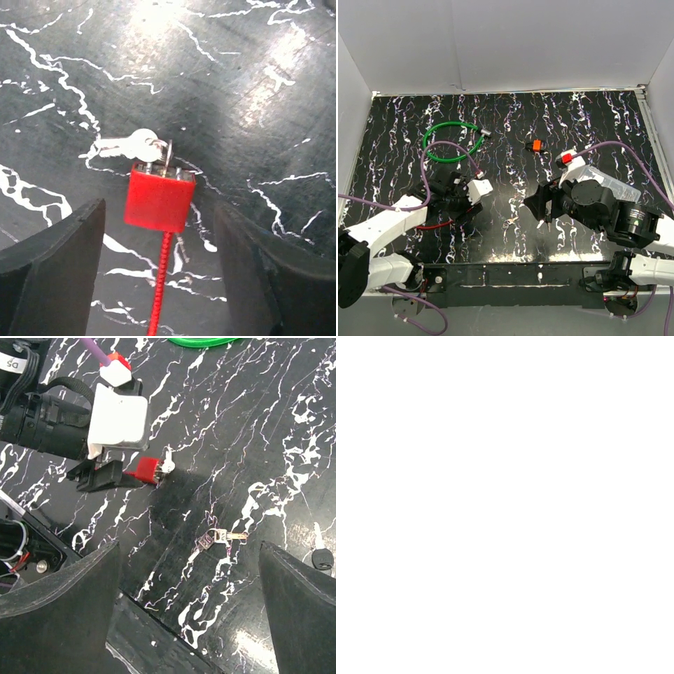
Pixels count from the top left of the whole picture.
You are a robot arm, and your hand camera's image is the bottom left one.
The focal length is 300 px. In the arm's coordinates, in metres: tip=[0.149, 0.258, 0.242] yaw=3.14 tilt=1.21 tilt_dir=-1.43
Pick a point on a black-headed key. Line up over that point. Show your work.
Black-headed key: at (320, 557)
Where the gripper would land: (258, 580)
Error right in the picture ≈ 0.071 m
Error up in the picture ≈ 0.022 m
Picture right, in the arm's axes = (cos(yaw), sin(yaw)) = (cos(3.14), sin(3.14)) = (-1.000, 0.002)
Picture up, in the arm's axes = (-sin(yaw), cos(yaw)) = (-0.002, -1.000)
Move = error right × picture right + error up × picture up = 0.071 × (-1.000, 0.002) + 0.022 × (-0.002, -1.000) = (-0.071, -0.022) m
New position = tip + move = (0.149, 0.258) + (-0.071, -0.022) = (0.078, 0.236) m
Length of the move = √((-0.071)² + (-0.022)²) = 0.074 m
Lined up before the move (within 0.02 m)? 0.074 ≥ 0.02, so no
